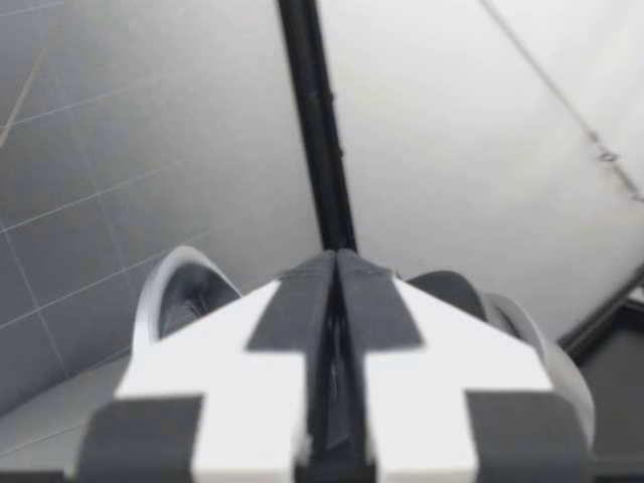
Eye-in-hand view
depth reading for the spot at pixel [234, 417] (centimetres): 5.8
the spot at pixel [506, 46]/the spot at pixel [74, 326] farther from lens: spot at pixel [506, 46]
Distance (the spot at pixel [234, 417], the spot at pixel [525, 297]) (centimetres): 60.8
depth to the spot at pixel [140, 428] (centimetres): 5.7
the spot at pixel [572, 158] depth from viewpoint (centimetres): 62.8
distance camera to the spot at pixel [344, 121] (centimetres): 45.3
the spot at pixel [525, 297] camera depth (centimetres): 63.4
